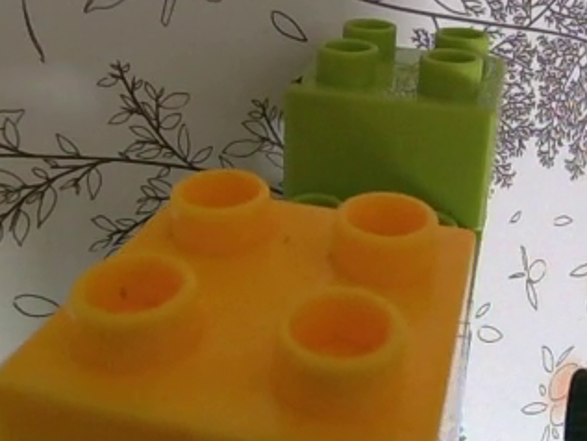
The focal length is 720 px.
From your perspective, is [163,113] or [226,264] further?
[163,113]

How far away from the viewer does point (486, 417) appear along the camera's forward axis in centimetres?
19.4

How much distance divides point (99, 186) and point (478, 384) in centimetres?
11.5

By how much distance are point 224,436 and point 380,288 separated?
22 mm

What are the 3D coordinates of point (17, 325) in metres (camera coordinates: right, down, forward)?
(-0.043, 0.016, 0.121)

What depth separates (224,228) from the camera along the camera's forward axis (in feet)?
0.231

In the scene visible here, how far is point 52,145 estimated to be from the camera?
4.50 inches

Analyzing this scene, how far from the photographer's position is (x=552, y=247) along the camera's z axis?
0.189m

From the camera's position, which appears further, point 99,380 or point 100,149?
point 100,149

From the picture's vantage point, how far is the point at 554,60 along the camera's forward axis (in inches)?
6.65

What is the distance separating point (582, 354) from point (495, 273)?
0.174 feet

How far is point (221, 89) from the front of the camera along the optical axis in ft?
0.414

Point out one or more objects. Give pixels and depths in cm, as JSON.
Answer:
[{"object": "yellow brick", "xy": [256, 380], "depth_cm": 5.5}, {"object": "lime cube", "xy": [397, 117], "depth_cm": 9.8}]

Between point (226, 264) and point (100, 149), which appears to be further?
point (100, 149)

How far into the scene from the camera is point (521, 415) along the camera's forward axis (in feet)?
0.662

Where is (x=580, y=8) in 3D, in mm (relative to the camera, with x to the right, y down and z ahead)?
(71, -52, 169)

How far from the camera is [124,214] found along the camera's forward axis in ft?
0.407

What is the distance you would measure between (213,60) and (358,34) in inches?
1.01
